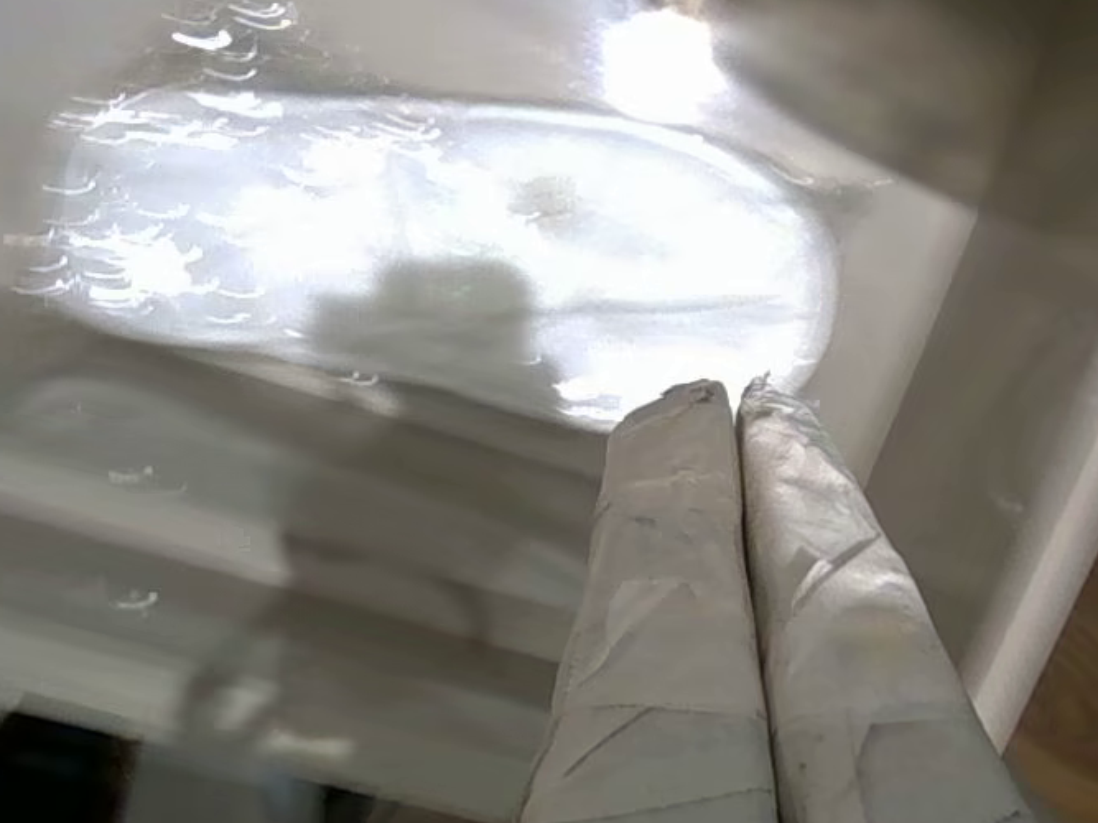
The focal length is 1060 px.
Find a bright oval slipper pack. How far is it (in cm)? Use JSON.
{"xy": [440, 259], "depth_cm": 36.8}
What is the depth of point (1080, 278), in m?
0.319
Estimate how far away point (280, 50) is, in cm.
38.0
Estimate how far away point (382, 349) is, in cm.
37.9
